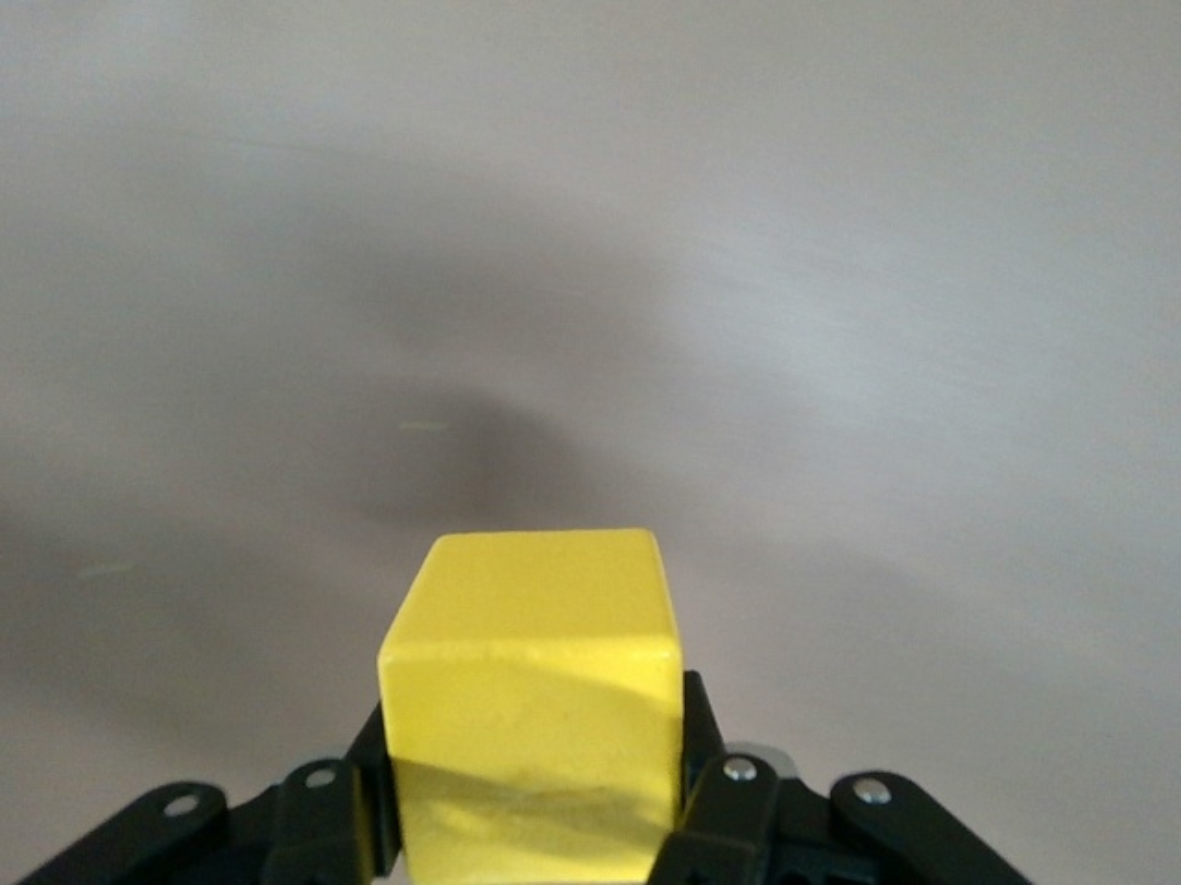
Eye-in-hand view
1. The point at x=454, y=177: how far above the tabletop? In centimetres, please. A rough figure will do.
0
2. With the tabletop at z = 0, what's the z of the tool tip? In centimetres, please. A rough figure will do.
12
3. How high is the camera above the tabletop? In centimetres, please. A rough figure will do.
27
